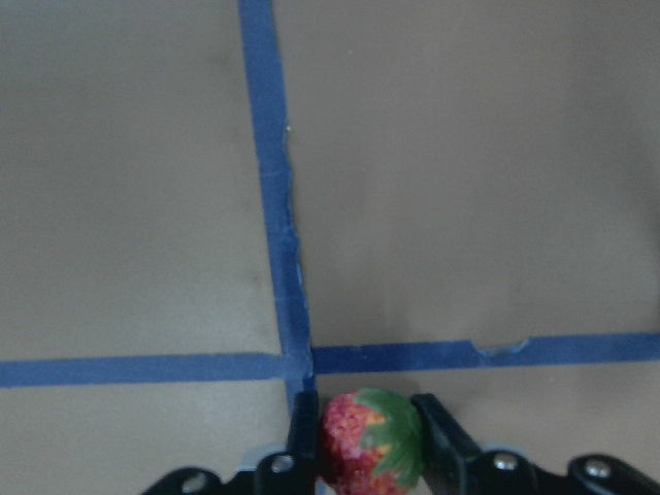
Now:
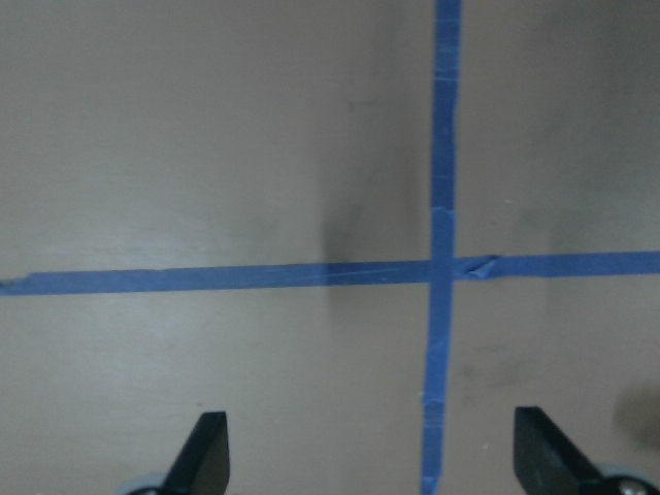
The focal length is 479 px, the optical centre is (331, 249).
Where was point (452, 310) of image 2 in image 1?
out of view
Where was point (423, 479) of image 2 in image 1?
out of view
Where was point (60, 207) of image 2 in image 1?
[591, 245]
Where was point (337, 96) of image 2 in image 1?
out of view
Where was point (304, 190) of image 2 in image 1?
out of view
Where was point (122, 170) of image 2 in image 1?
out of view
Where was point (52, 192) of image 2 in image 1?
[584, 224]
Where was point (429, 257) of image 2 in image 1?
out of view
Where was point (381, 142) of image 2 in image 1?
out of view
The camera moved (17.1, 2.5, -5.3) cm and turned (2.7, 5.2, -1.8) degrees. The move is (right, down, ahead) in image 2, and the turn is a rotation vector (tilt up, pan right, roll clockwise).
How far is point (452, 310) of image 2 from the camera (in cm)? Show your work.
Match in image 1: out of view, so can't triangulate
Depth: about 20.5 cm
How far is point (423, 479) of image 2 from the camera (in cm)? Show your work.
Match in image 1: out of view, so can't triangulate
Depth: about 22.4 cm
